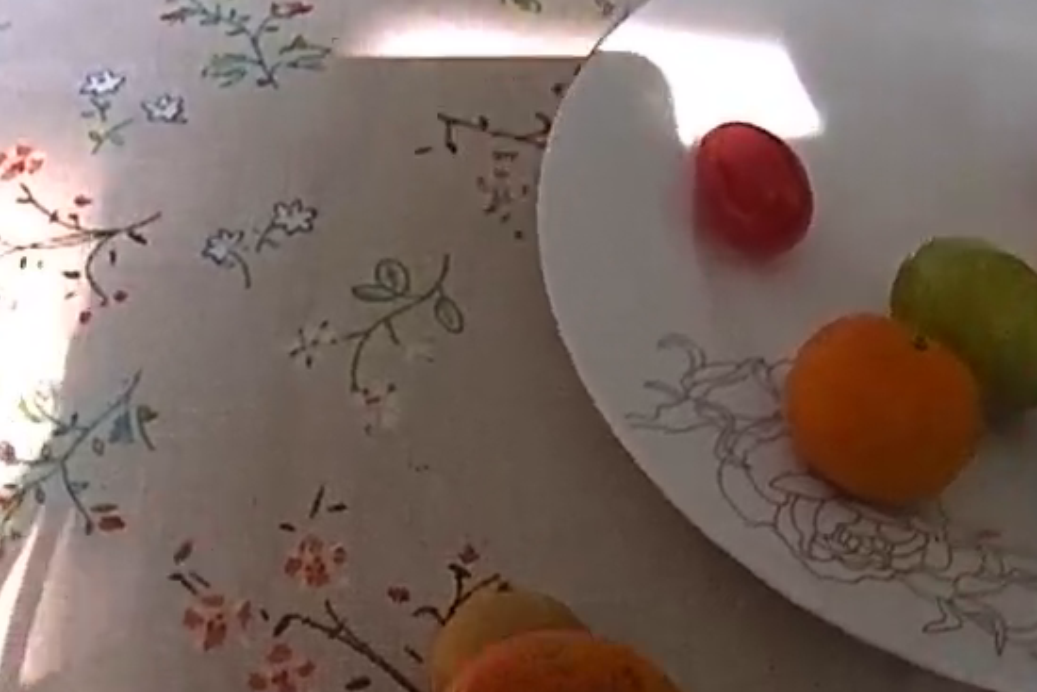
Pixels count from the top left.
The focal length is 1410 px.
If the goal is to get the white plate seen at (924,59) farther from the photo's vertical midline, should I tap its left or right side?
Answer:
left
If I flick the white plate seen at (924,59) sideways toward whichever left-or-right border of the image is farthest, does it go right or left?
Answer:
left
